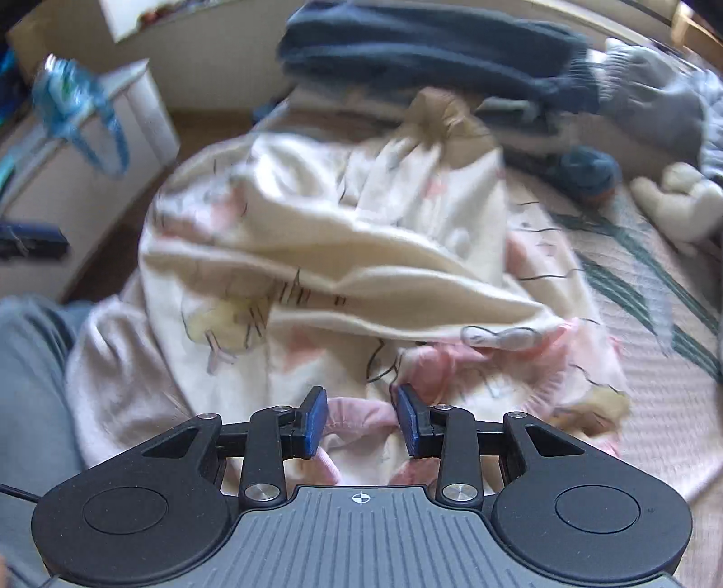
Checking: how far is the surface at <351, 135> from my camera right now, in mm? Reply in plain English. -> The z-distance from the camera to the surface at <351, 135> is 282 millimetres.
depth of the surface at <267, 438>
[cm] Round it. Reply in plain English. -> The surface at <267, 438> sits 8 centimetres from the camera.
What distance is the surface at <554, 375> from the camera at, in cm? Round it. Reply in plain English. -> The range from the camera to the surface at <554, 375> is 16 centimetres.
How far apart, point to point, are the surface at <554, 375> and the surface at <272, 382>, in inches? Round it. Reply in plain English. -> The surface at <554, 375> and the surface at <272, 382> sit about 6 inches from each other.
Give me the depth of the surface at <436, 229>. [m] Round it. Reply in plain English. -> From the viewpoint of this photo, the surface at <436, 229> is 0.21 metres away.
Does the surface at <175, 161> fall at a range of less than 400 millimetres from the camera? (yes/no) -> No
